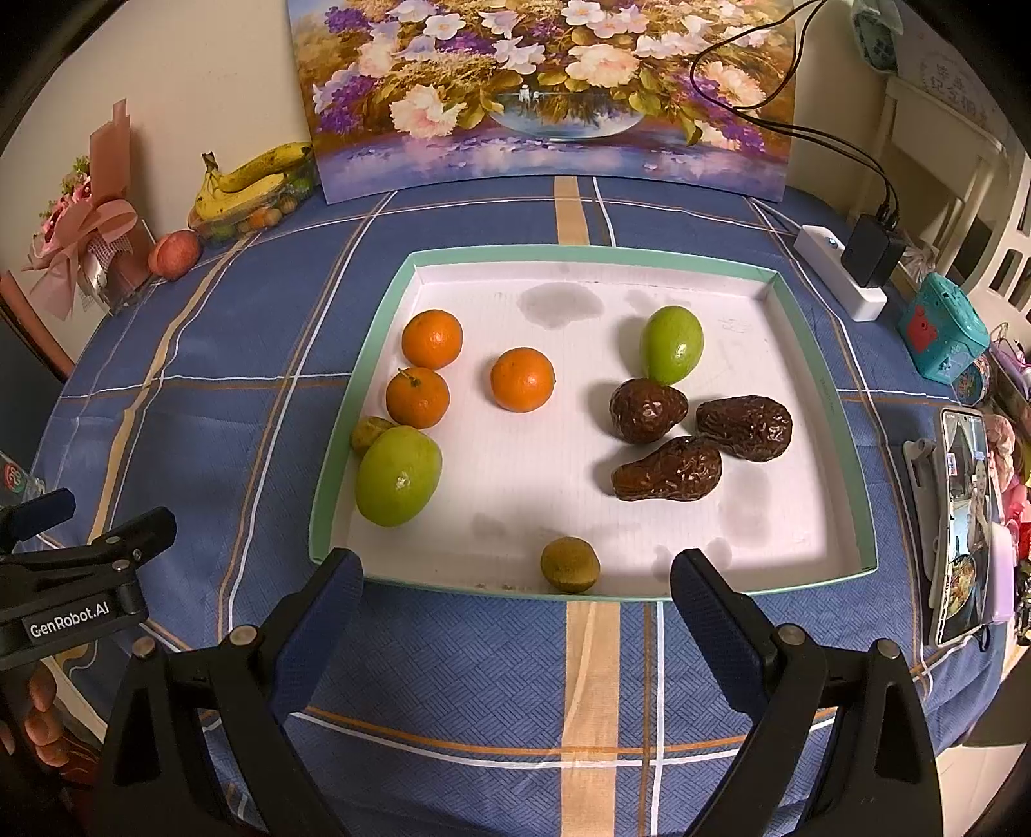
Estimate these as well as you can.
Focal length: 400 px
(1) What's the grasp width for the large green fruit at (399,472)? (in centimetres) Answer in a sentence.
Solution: The real-world width of the large green fruit at (399,472) is close to 3.7 cm.
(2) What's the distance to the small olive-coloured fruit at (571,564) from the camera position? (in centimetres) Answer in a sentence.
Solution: The camera sees the small olive-coloured fruit at (571,564) at a depth of 16.4 cm.
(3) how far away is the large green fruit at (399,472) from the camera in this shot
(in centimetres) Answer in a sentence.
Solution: The camera sees the large green fruit at (399,472) at a depth of 17.4 cm.
